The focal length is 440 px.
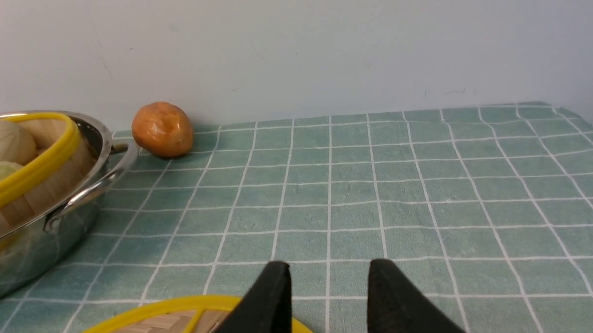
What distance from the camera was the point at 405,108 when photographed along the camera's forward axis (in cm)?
55.4

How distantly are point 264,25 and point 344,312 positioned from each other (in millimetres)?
344

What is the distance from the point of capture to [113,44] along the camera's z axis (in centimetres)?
55.2

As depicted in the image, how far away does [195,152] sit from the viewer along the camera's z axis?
0.551 meters

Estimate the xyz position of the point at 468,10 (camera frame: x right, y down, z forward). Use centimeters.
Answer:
(18.5, -16.8, 47.8)

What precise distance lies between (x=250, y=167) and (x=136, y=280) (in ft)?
0.603

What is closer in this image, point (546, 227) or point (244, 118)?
point (546, 227)

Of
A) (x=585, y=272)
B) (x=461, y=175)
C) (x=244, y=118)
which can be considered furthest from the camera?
(x=244, y=118)

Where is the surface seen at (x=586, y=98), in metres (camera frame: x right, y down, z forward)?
(0.342, -0.080, 0.517)

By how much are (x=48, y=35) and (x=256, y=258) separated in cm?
40.0

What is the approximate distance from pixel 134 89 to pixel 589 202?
1.696ft

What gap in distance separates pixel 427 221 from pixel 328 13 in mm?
262

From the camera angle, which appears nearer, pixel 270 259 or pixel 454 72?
pixel 270 259

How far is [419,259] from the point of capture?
1.094 feet

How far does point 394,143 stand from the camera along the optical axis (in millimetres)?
492

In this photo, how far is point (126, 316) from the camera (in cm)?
31.8

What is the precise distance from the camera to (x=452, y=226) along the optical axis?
0.359 m

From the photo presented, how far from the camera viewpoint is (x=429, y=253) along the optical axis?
0.337 meters

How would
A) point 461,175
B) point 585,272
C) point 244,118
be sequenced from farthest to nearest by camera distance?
1. point 244,118
2. point 461,175
3. point 585,272

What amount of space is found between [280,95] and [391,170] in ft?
0.625

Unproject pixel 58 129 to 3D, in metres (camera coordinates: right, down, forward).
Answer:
(-0.231, -0.035, 0.445)

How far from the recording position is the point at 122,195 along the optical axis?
48.1 cm

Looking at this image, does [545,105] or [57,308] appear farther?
[545,105]
